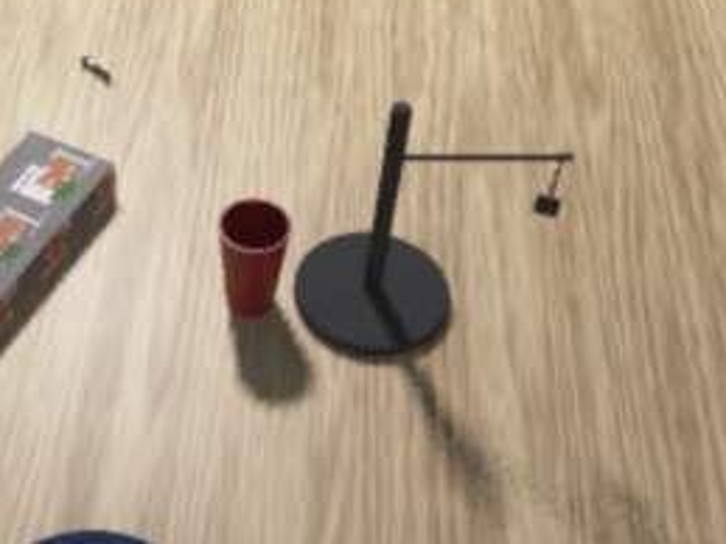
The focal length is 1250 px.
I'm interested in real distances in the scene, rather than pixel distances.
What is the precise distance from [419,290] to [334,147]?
234 millimetres

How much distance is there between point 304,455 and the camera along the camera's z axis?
116.6 cm

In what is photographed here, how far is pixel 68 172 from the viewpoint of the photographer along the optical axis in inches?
51.53

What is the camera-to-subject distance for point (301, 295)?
127.2cm

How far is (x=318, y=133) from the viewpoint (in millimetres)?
1453

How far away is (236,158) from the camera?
1.412m

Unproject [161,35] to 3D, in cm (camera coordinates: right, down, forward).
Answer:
(-25.1, -29.8, 154.5)

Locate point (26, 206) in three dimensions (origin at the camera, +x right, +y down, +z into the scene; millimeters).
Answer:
(-348, -68, 1271)

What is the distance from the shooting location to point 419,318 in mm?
1270

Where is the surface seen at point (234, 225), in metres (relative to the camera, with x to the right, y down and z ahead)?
(-0.126, -0.045, 1.229)

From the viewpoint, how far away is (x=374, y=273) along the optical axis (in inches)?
49.56

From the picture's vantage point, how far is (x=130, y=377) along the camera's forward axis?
1.199 meters

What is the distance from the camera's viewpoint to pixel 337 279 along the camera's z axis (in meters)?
1.292
